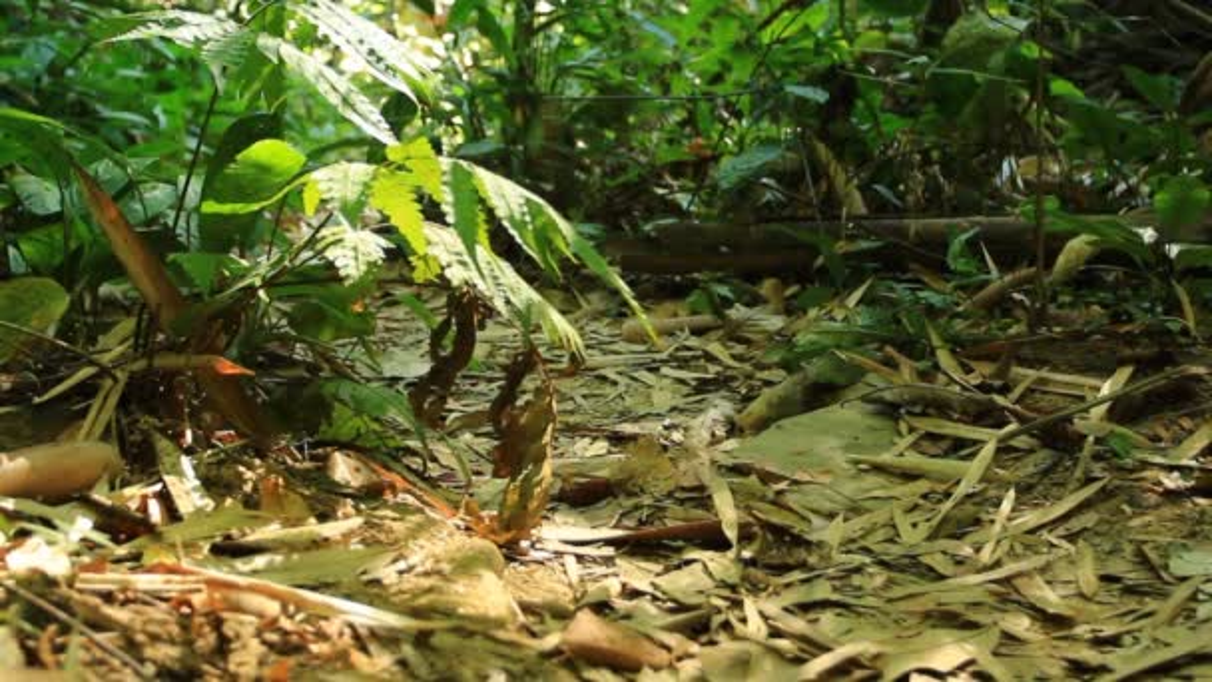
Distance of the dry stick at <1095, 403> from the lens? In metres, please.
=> 2.14 metres
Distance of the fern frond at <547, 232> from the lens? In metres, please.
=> 1.84 metres
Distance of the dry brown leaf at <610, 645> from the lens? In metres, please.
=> 1.69 metres
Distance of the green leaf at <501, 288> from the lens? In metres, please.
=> 1.81 metres
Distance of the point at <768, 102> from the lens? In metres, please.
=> 3.20 metres
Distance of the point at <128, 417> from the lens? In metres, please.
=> 1.98 metres
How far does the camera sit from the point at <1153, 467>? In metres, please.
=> 2.13 metres
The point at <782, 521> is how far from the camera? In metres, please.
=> 2.04 metres
